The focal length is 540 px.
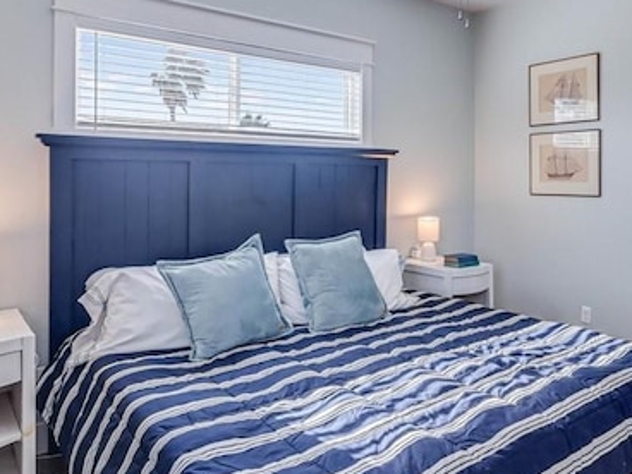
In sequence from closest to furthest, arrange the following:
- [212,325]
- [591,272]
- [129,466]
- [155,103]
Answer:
1. [129,466]
2. [212,325]
3. [155,103]
4. [591,272]

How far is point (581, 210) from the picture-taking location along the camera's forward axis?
3.69 m

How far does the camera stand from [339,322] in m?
2.73

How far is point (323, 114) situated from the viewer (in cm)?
366

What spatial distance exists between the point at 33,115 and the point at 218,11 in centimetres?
114

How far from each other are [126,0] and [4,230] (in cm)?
130

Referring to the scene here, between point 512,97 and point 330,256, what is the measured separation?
2.25 meters

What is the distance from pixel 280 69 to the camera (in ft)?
11.4

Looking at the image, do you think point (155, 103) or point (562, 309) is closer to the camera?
point (155, 103)

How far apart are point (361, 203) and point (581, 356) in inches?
75.7

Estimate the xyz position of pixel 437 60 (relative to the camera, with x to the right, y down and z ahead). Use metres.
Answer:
(0.97, -1.41, 4.17)

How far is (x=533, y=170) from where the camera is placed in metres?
3.99

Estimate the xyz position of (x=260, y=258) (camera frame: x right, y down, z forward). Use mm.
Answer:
(-271, 103, 2816)

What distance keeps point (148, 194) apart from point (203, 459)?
5.82 feet

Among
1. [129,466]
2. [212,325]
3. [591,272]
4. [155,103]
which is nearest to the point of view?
[129,466]

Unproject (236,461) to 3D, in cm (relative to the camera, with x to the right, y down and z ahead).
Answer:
(-20, 58, 149)

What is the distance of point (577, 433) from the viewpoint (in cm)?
166

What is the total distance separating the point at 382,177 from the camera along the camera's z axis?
382 cm

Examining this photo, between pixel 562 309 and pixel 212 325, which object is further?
pixel 562 309

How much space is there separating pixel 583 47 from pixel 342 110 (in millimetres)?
1765

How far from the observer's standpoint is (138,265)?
2984 millimetres

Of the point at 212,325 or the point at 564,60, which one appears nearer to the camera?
the point at 212,325

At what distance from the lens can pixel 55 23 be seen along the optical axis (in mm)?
2762
